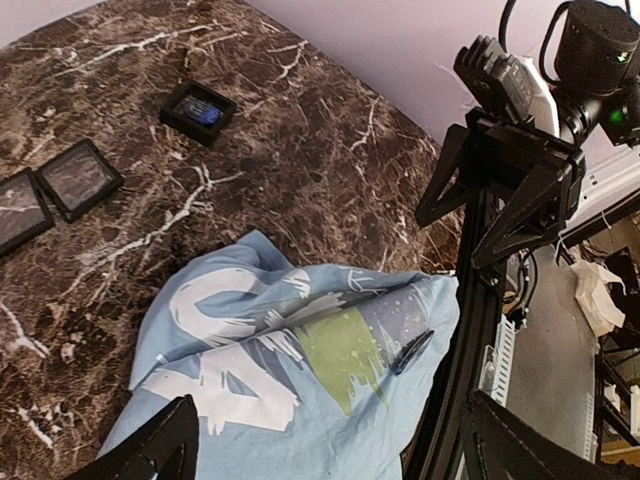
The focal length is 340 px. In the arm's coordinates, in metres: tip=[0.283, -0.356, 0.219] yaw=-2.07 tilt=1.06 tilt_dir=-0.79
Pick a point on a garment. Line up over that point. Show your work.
Garment: pixel (300, 380)
Spot straight below the gripper: (220, 425)
Error right in the image ≈ 0.048 m
Error up in the image ≈ 0.034 m
Image right, in the arm's axes = (cos(yaw), sin(yaw)) = (cos(-2.07), sin(-2.07)) = (-0.479, -0.878)
Image up, in the arm's axes = (-sin(yaw), cos(yaw)) = (0.878, -0.479)
Move = error right * image right + error up * image up = 0.048 * (-0.479, -0.878) + 0.034 * (0.878, -0.479) = (0.007, -0.058) m
Goal = tip + move = (0.283, -0.356) + (0.007, -0.058) = (0.290, -0.414) m
Distance to move = sqrt(0.007^2 + (-0.058)^2) = 0.058 m
Lined up before the move (within 0.02 m)? 0.058 >= 0.02, so no
